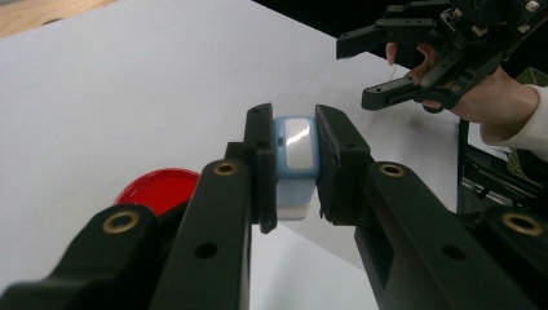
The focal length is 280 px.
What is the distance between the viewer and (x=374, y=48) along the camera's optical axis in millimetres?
269

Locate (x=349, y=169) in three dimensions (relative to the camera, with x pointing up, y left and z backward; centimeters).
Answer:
(-0.5, -2.3, -8.5)

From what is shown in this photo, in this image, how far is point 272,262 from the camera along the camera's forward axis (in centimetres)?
20.4

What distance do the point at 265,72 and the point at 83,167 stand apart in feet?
0.759

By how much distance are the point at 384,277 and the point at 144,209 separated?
6.1 cm

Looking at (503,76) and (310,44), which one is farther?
(310,44)

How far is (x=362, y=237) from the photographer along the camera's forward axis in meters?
0.085

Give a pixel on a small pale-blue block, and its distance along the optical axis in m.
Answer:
(295, 163), 0.101 m

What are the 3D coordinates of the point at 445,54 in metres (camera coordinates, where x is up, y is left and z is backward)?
(0.086, -0.150, -0.240)

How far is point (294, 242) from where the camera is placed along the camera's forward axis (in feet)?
0.717

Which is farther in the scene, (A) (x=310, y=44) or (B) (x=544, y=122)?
(A) (x=310, y=44)

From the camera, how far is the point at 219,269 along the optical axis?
49mm

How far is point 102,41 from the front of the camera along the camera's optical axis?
0.334 meters

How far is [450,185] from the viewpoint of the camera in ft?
0.984

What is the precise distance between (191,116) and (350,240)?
0.190 m

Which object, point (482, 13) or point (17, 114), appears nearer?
point (482, 13)

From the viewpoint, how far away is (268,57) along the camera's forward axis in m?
0.390

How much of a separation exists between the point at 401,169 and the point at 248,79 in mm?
292
